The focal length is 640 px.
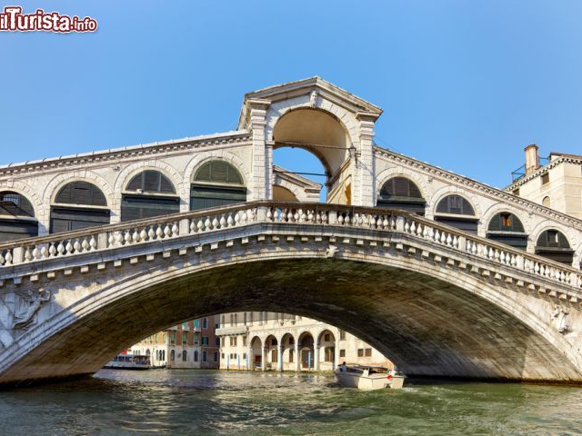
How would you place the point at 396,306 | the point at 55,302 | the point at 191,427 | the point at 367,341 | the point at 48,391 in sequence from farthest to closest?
the point at 367,341
the point at 396,306
the point at 48,391
the point at 55,302
the point at 191,427

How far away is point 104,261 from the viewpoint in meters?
19.3

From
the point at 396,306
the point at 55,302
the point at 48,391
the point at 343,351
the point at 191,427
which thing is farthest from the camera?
the point at 343,351

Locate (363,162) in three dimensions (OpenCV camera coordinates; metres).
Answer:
(2.88, -2.23, 25.48)

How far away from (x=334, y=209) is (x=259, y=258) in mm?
3008

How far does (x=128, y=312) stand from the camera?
23022mm

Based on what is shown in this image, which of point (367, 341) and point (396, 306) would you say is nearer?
point (396, 306)

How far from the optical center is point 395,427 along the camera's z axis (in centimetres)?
1525

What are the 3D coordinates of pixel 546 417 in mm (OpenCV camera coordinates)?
(6584, 5152, 16544)

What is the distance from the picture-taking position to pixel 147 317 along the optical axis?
86.0ft

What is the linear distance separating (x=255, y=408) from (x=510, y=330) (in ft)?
34.2

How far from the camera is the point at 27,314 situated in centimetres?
1890

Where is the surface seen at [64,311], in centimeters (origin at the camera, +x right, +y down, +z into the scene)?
(-680, 279, 1914)

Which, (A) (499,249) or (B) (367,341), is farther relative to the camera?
(B) (367,341)

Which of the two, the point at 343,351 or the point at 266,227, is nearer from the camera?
the point at 266,227

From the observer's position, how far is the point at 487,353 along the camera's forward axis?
27.2 meters

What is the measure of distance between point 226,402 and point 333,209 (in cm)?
758

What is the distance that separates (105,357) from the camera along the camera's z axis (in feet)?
103

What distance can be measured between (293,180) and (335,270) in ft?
32.7

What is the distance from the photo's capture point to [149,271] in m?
19.8

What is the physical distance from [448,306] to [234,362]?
5486 centimetres

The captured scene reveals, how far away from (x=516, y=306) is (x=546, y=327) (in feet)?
4.39

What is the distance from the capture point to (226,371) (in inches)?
2829
